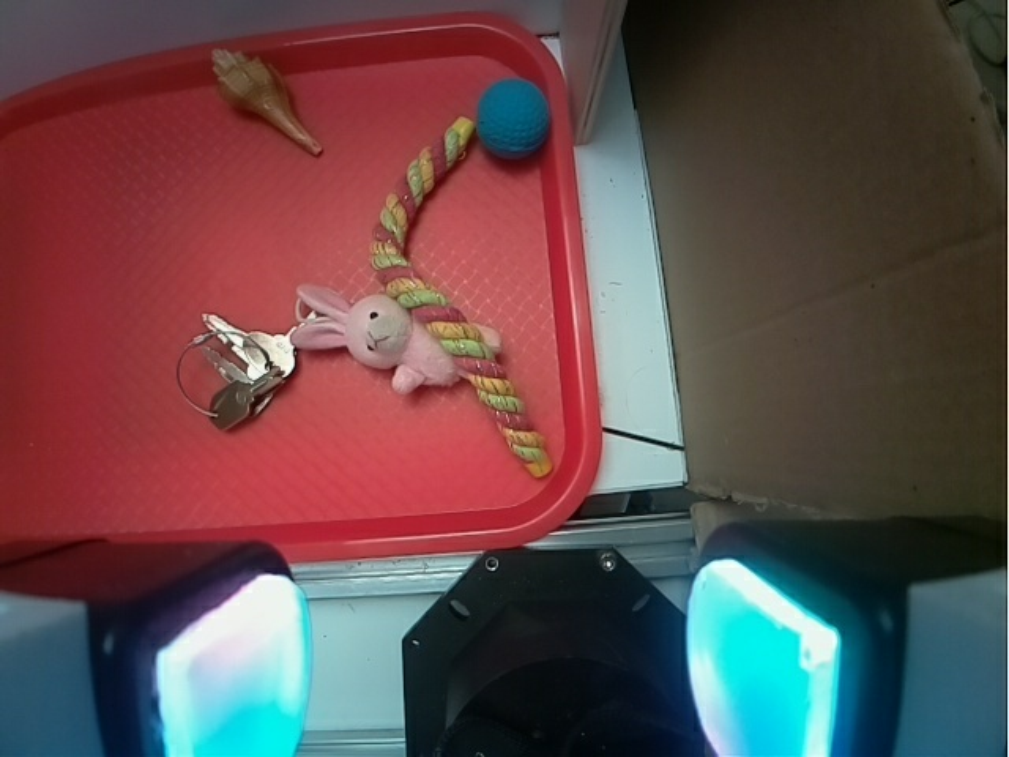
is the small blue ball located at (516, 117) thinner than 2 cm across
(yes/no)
No
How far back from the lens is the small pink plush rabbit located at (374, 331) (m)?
0.26
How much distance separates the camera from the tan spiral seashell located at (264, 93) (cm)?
30
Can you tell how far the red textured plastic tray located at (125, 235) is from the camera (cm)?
31
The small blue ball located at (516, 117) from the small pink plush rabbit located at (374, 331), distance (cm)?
14
